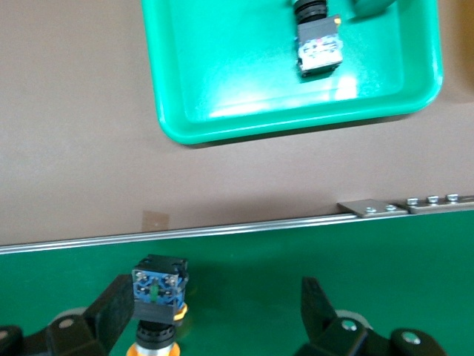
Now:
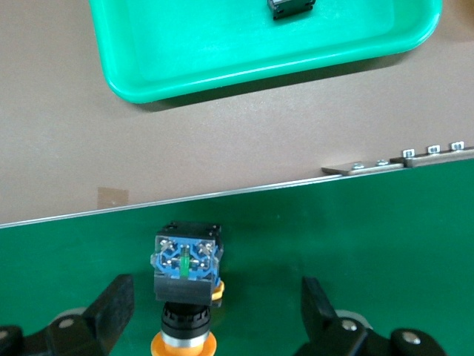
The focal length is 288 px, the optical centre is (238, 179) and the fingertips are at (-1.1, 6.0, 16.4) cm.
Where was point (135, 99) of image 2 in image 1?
[182, 141]
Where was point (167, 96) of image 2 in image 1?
[208, 139]
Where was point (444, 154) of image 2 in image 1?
[440, 205]
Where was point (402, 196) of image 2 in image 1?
[406, 237]
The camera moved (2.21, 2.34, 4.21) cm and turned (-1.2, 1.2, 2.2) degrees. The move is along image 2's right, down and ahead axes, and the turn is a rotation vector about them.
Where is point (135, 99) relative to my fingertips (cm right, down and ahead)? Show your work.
Same point in image 1: (182, 141)
Lens distortion: small
Without the rotation = (182, 141) rotated by (1.2, -1.2, -2.2) degrees = (174, 137)
Shift in x = 174 - 135 = 39 px
Pixels from centre = 174 - 238 = -64 px
Depth = (focal length * move right - pixels from centre * move ahead) / shift = (288 * 2.21 - (-64) * 4.21) / 39 = (636.48 - (-269.44)) / 39 = 905.92 / 39 = 23.2 cm
Right of the camera = (x - centre x) * depth / focal length = (135 - 238) * 23.2 / 288 = -8.3 cm
Down from the camera = (y - centre y) * depth / focal length = (99 - 179) * 23.2 / 288 = -6.4 cm
Offset = (right, down, depth) - fingertips = (-8.3, -6.4, 23.2) - (-1.1, 6.0, 16.4) = (-7.2, -12.4, 6.8) cm
If I closed now, would that point be between the fingertips? no
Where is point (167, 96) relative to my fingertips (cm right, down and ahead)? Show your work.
Same point in image 1: (208, 139)
Lens distortion: small
Without the rotation = (208, 139) rotated by (1.2, -1.2, -2.2) degrees = (200, 134)
Shift in y = 134 - 96 = 38 px
Pixels from centre = 134 - 179 = -45 px
Depth = (focal length * move down - pixels from centre * move ahead) / shift = (288 * 2.34 - (-45) * 4.21) / 38 = (673.92 - (-189.45)) / 38 = 863.37 / 38 = 22.7 cm
Right of the camera = (x - centre x) * depth / focal length = (167 - 238) * 22.7 / 288 = -5.6 cm
Down from the camera = (y - centre y) * depth / focal length = (96 - 179) * 22.7 / 288 = -6.5 cm
Offset = (right, down, depth) - fingertips = (-5.6, -6.5, 22.7) - (-1.1, 6.0, 16.4) = (-4.5, -12.5, 6.3) cm
If I closed now, would that point be between the fingertips? no
